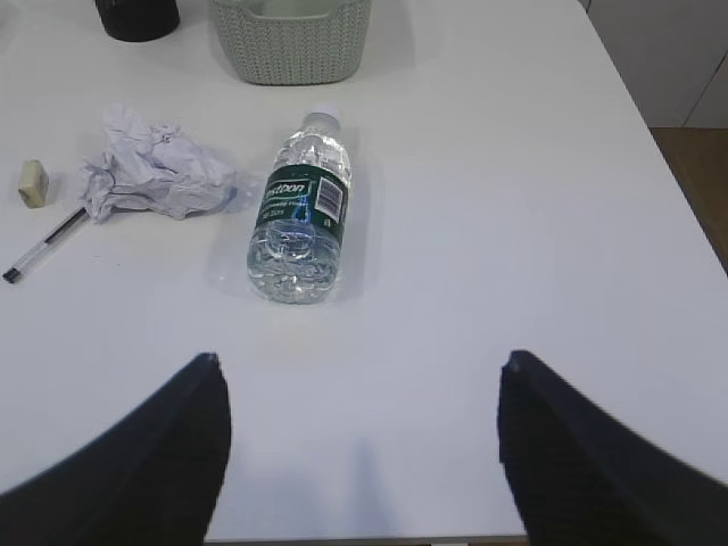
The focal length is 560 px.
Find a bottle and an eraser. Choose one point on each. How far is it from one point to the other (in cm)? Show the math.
Bottle: pixel (294, 253), depth ≈ 35.7 cm
Eraser: pixel (34, 176), depth ≈ 43.5 cm
Offset in the image plane ≈ 21.8 cm
Depth offset = 43.5 − 35.7 = 7.8 cm
Straight-line distance = √(offset in the image plane² + depth offset²) = √(21.8² + 7.8²) = 23.2 cm
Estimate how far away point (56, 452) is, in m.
0.33
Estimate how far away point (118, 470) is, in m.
0.07
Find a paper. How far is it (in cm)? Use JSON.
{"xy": [152, 167], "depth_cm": 42.5}
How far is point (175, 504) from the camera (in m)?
0.09
